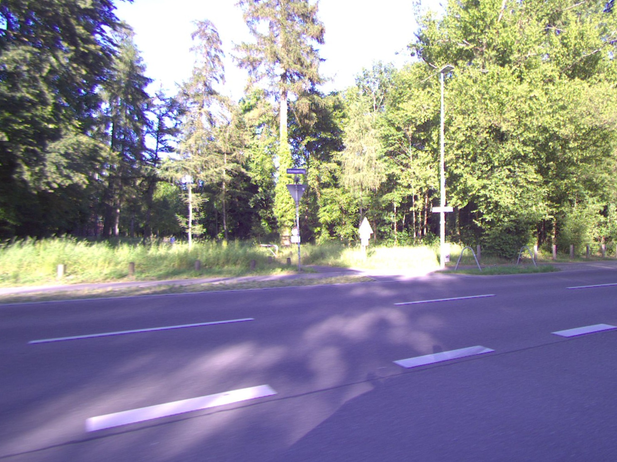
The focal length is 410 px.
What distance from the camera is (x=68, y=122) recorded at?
1799 cm

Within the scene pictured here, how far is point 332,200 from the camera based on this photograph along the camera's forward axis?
4153cm

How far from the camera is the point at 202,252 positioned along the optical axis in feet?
49.7

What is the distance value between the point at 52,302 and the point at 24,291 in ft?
7.19

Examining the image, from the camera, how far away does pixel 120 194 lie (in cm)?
4486

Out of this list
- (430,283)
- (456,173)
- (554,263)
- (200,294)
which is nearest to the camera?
(200,294)

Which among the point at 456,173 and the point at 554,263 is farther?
the point at 456,173

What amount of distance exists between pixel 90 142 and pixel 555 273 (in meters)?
18.2

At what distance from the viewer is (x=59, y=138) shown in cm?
1751

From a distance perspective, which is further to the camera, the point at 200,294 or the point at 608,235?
the point at 608,235

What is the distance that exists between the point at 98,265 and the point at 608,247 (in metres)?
30.9

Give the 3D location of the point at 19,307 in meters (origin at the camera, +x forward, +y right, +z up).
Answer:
(7.49, -5.02, -1.29)

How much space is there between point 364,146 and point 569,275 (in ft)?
41.7

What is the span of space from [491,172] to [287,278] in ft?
42.3

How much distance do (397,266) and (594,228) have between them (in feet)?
59.5

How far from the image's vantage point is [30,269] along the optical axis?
41.9 feet

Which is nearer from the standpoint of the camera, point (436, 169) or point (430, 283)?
point (430, 283)

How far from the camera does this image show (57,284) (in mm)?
10926

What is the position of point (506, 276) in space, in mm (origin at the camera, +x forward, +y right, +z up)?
(13109, 6562, -1435)

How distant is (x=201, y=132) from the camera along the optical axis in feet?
59.1

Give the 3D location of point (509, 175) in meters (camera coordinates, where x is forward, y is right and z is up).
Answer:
(20.32, 10.36, 2.75)

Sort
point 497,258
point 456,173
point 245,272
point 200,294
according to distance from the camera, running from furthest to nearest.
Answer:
point 456,173 → point 497,258 → point 245,272 → point 200,294

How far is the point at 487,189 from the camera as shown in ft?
62.8
